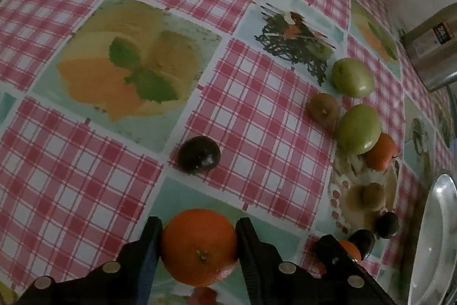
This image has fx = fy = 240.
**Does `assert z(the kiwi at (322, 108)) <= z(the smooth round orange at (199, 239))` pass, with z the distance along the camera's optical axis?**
no

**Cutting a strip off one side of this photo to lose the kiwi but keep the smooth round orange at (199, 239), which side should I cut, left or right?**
right

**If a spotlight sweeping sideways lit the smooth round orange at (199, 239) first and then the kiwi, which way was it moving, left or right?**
right

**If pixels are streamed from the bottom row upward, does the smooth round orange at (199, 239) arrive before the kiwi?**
yes

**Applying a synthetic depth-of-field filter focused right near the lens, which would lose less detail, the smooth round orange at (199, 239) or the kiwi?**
the smooth round orange

